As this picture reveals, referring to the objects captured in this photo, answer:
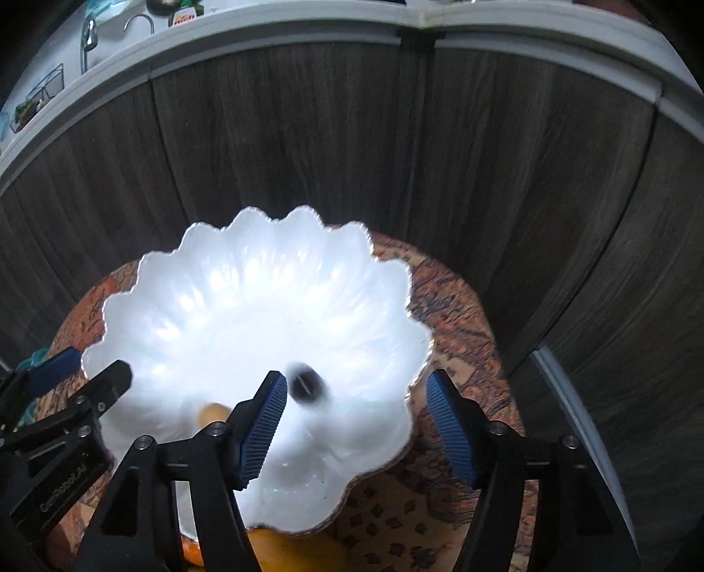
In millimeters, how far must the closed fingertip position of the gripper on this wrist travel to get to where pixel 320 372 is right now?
89

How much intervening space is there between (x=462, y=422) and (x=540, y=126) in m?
0.298

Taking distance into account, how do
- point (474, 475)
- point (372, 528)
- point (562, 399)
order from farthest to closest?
point (562, 399)
point (372, 528)
point (474, 475)

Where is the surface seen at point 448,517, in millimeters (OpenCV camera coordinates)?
(64, 149, 137)

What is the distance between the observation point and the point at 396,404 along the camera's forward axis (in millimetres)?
149

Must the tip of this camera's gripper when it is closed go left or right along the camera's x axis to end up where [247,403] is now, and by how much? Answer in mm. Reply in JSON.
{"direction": "left", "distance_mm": 41}

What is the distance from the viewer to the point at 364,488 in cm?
15.7

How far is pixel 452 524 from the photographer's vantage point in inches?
5.24

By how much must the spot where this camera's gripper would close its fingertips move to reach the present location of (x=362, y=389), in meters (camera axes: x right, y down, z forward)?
(0.003, 0.025, 0.058)

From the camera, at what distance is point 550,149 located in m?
0.193

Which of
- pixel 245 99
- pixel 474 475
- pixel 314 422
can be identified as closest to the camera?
pixel 474 475

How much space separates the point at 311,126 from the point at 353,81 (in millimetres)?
105

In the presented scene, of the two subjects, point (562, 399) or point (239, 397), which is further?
point (562, 399)

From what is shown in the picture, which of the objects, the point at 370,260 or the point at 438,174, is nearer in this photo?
the point at 370,260

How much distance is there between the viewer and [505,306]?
1.116 feet

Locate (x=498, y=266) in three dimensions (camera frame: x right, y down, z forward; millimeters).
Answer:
(197, -51, 337)

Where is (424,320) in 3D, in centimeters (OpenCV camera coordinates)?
(6.5, 1.6, 25.5)

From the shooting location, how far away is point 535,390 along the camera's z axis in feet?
1.009

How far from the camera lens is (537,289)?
275 mm

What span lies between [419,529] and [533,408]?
0.279 metres

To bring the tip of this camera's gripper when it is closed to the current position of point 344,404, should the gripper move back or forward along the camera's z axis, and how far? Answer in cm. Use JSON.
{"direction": "forward", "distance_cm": 5.9}

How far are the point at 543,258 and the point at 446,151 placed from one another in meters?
0.235

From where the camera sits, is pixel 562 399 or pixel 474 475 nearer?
pixel 474 475

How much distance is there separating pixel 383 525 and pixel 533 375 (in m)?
0.291

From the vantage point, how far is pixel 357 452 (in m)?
0.142

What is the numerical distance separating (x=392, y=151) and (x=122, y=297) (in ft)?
1.567

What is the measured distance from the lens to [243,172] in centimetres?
39.0
